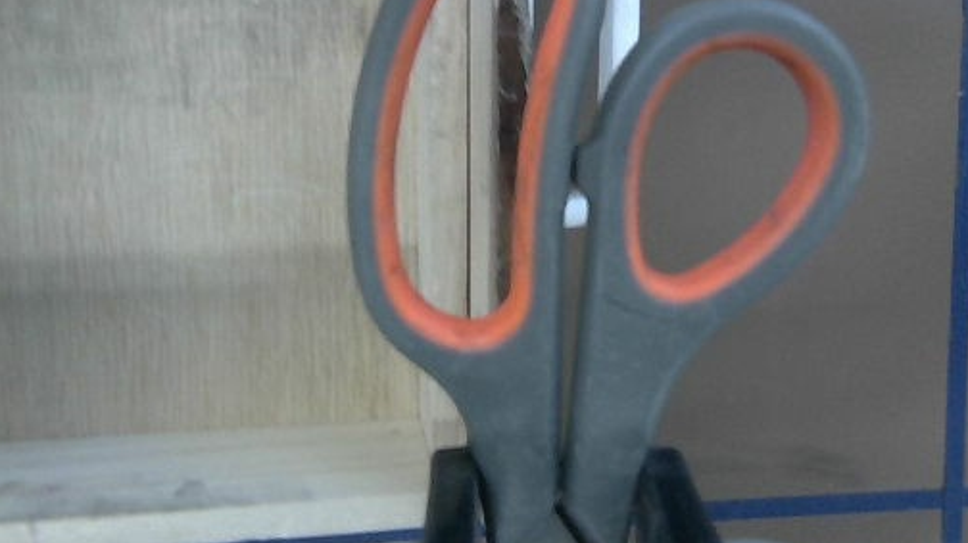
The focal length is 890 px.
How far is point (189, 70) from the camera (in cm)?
25.0
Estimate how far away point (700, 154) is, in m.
0.389
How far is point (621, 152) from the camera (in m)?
0.138
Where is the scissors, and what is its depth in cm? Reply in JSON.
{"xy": [556, 488], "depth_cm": 14.7}
